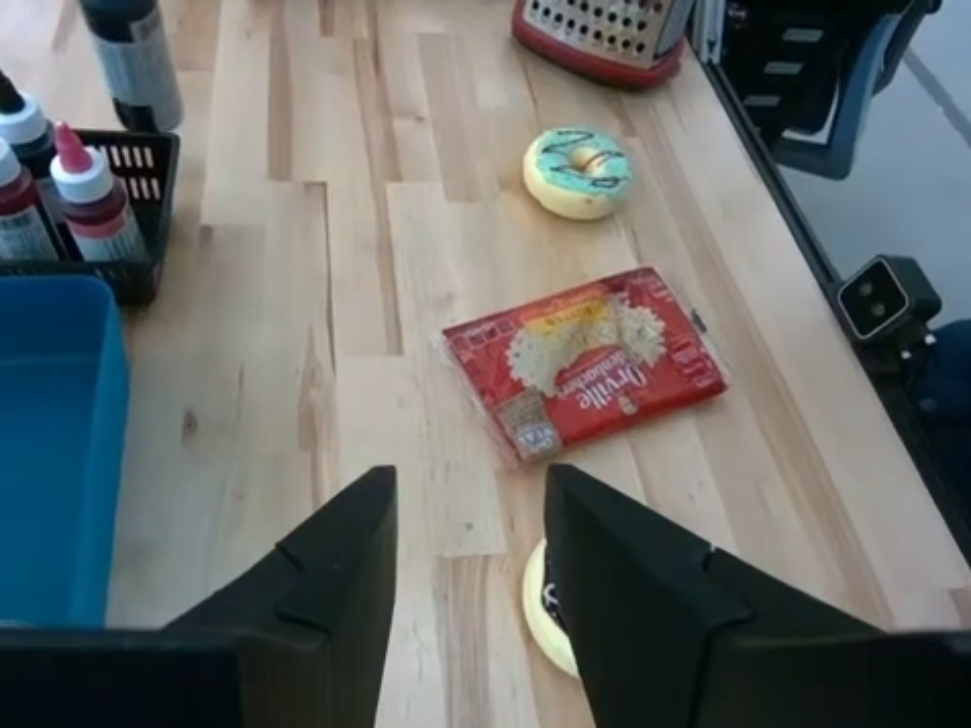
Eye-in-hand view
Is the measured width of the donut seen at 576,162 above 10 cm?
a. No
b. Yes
a
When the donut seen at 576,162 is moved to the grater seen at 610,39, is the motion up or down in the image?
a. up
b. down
a
